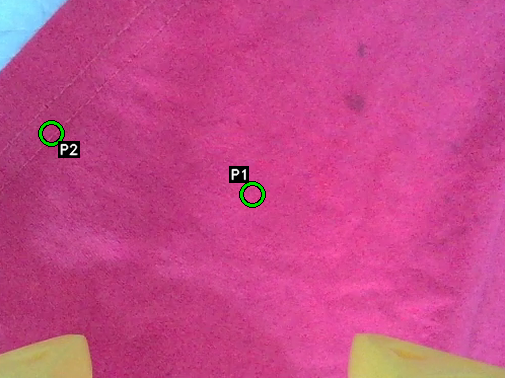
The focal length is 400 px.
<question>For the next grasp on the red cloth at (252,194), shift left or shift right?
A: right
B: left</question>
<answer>A</answer>
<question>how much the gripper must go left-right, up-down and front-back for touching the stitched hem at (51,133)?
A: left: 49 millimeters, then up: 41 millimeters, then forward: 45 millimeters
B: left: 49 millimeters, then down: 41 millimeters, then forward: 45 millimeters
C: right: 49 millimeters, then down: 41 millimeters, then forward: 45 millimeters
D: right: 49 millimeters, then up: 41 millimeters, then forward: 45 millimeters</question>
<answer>A</answer>
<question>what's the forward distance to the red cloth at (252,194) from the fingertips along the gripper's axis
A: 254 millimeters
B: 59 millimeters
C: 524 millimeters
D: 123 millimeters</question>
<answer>B</answer>
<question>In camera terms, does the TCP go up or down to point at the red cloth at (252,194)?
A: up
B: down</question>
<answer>A</answer>
